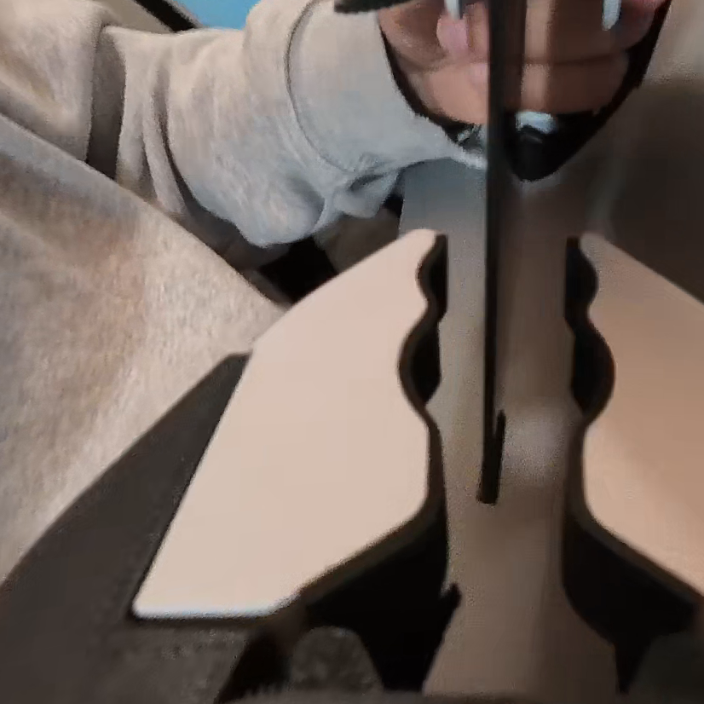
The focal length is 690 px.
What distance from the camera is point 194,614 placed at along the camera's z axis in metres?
0.071

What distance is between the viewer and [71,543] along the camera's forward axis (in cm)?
8.0

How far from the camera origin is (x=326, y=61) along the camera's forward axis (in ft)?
0.915

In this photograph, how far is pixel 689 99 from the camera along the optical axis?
0.708 feet

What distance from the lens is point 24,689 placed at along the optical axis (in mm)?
69

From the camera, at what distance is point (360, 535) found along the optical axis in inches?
2.94

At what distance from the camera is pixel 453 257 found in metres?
0.285

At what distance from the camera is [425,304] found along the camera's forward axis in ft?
0.346
